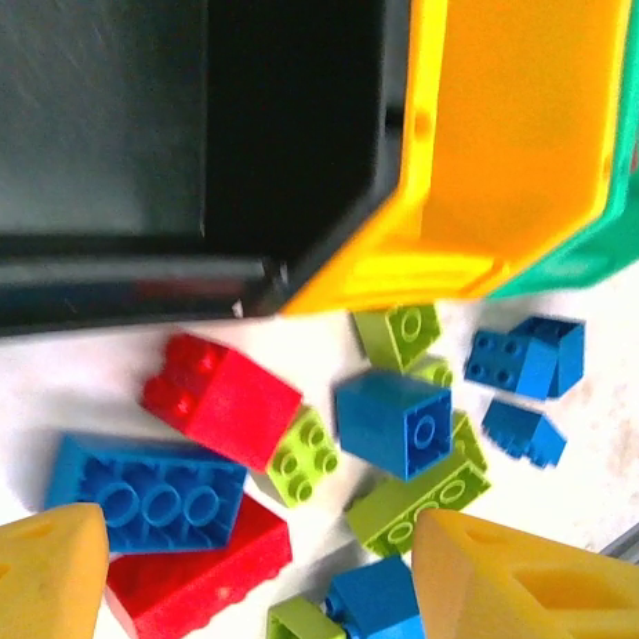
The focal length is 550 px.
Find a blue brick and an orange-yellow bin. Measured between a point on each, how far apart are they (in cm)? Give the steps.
Blue brick: pixel (169, 497), depth ≈ 18.1 cm
Orange-yellow bin: pixel (520, 134), depth ≈ 22.0 cm
Offset in the image plane ≈ 19.3 cm
Depth offset = 22.0 - 18.1 = 3.9 cm
Straight-line distance = √(offset in the image plane² + depth offset²) = √(19.3² + 3.9²) = 19.7 cm
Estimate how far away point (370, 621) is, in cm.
23.6
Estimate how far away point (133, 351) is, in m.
0.186
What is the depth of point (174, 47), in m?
0.172
